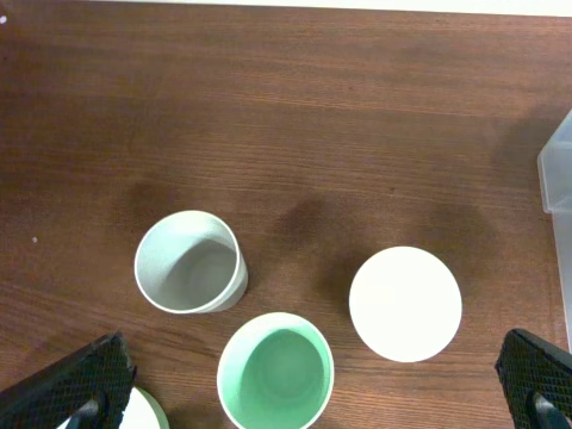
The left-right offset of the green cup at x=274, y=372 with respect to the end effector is 3.7 centimetres to the left.
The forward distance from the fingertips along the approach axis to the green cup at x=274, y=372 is 16.6 centimetres.
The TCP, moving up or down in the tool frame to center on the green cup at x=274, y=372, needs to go 19.3 centimetres down.
